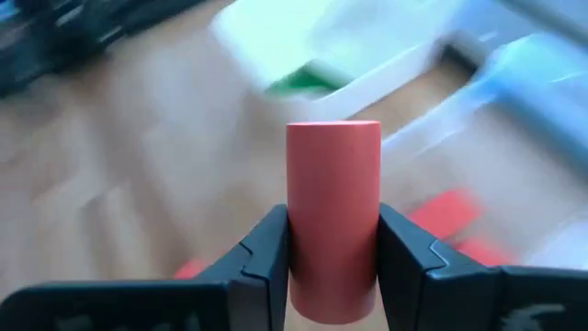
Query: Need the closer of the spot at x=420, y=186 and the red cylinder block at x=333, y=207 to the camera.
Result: red cylinder block at x=333, y=207
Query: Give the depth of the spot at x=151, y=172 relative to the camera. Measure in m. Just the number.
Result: 0.312
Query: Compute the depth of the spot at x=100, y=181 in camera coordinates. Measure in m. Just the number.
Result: 0.314
